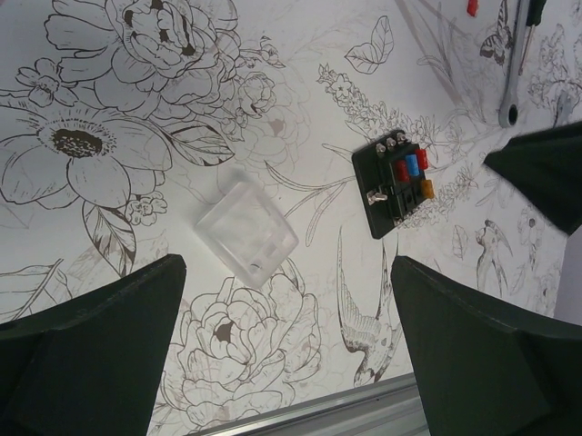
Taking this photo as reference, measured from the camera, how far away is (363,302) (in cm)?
34.0

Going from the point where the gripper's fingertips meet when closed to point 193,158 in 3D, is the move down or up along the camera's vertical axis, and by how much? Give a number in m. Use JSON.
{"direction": "up", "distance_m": 0.057}

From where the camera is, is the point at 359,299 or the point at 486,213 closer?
the point at 359,299

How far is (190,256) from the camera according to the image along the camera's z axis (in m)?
0.235

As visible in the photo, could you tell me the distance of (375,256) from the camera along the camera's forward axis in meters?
0.342

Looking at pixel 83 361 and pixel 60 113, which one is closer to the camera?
pixel 83 361

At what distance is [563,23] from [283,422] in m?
0.668

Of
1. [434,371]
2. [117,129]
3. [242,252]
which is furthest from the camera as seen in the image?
[242,252]

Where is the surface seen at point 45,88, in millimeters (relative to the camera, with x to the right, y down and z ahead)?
(-126, -67, 179)

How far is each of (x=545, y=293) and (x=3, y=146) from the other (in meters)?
0.756

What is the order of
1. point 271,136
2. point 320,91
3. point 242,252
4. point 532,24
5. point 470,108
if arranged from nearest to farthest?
point 242,252 → point 271,136 → point 320,91 → point 470,108 → point 532,24

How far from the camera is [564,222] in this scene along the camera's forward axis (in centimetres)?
24.2

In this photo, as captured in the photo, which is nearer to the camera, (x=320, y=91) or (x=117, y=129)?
(x=117, y=129)

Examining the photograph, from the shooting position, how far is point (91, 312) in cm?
8.4

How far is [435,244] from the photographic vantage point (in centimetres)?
40.0

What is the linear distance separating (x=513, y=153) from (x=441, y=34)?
178 millimetres

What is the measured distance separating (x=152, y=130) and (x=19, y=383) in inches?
6.92

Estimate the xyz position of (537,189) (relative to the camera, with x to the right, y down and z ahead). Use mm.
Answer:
(176, -21, 251)

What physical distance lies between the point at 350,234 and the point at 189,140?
0.536 ft

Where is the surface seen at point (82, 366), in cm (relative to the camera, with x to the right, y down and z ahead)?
(-4.6, 3.2, 7.7)

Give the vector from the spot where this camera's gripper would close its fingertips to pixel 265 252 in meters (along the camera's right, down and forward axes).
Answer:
(-0.011, 0.005, 0.095)

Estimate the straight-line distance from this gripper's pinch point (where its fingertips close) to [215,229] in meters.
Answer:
0.097

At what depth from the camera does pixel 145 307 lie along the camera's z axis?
110mm

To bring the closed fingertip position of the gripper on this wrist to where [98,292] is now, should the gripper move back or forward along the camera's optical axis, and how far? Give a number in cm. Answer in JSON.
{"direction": "back", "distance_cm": 5.1}

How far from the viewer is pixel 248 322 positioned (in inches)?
10.52

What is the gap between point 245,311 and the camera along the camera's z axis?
10.41 inches

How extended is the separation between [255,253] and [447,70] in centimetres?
29.7
